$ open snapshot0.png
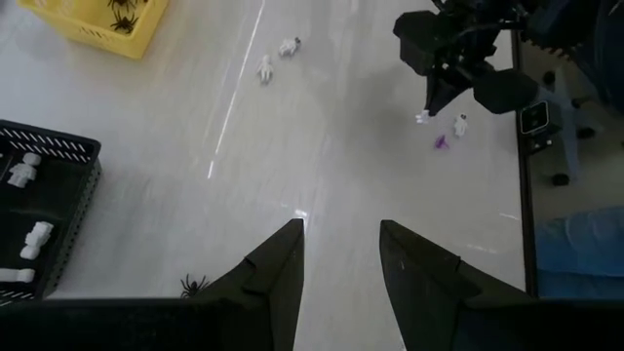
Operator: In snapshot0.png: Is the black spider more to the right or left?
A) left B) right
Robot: A
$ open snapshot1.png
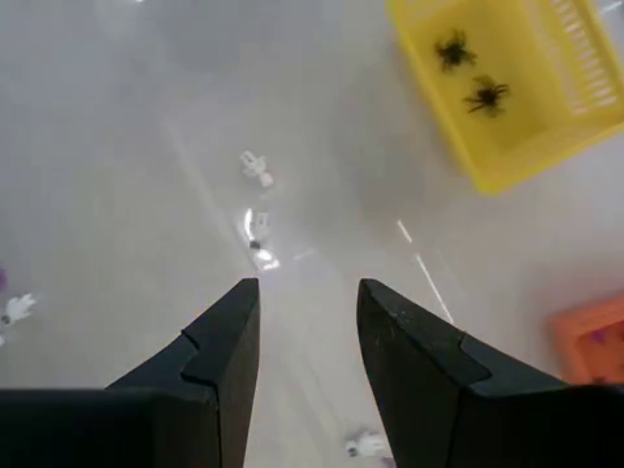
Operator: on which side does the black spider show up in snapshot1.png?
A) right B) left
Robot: A
